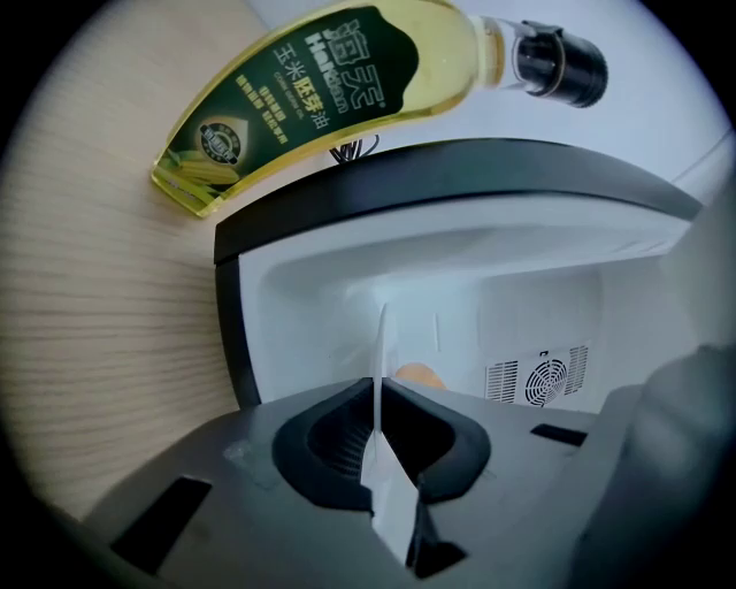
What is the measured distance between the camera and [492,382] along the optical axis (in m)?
0.206

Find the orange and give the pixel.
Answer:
(416, 375)

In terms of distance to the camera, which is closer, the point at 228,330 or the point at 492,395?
the point at 228,330

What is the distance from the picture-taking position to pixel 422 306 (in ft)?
0.749

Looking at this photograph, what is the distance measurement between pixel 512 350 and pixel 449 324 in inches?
4.03

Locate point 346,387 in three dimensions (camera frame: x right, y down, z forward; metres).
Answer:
(-0.013, 0.054, 0.092)

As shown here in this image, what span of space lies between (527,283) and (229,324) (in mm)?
305

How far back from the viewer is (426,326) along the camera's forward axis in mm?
231

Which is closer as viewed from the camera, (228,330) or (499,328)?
(228,330)

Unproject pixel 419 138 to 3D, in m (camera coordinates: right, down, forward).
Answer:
(0.102, -0.319, 0.279)

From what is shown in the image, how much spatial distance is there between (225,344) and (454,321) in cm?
24.0

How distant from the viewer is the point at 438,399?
0.241 ft

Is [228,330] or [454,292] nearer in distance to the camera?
[228,330]

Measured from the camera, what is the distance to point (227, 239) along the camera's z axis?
2.40 inches

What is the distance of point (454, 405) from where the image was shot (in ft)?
0.218

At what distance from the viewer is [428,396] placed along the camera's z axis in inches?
3.05

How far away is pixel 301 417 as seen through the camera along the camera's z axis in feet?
0.201

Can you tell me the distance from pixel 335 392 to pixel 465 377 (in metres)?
0.217
